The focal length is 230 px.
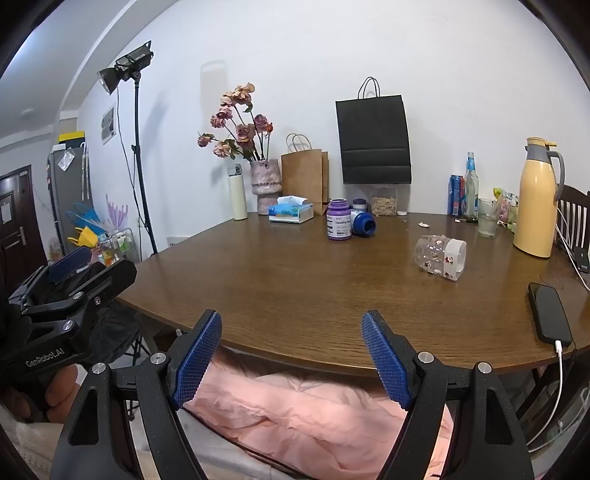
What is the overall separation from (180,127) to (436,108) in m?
1.332

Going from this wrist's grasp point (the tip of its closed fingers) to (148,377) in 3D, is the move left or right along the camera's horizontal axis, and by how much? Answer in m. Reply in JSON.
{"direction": "left", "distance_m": 0.051}

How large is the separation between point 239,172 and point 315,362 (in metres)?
0.822

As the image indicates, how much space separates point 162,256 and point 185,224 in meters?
0.825

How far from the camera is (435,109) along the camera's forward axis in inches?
24.89

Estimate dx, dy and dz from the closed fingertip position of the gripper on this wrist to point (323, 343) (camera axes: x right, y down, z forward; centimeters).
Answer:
(3.5, 7.0, 11.3)

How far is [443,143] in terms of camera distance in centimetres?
67.7

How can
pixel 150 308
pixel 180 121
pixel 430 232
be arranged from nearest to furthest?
pixel 150 308
pixel 430 232
pixel 180 121

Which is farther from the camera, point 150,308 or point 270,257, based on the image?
point 270,257

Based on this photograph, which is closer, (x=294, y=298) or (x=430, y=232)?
(x=294, y=298)

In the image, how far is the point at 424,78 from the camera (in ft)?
1.942

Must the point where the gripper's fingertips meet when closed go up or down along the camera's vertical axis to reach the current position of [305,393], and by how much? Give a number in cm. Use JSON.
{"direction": "down", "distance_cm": 13.7}

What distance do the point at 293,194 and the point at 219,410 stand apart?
2.710ft

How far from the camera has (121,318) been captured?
919 mm

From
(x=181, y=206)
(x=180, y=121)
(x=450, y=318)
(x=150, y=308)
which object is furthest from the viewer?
(x=181, y=206)

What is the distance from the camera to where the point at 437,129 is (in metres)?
0.662

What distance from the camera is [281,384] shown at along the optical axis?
0.889 feet

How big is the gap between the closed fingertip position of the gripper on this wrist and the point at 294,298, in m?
0.214

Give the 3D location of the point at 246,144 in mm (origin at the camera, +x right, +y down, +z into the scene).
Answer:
(-178, -409, 807)

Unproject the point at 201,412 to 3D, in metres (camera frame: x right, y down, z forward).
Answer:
(-0.133, 0.238, 0.251)

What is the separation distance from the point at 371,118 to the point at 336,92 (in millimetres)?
238

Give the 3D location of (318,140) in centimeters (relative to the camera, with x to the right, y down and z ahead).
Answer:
(11.4, -45.7, 87.0)

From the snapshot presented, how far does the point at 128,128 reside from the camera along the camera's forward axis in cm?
127.9

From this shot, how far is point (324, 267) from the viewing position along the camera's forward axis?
43.1 centimetres

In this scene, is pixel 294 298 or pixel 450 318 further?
pixel 294 298

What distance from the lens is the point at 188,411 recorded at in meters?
0.265

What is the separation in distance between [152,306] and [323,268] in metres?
0.325
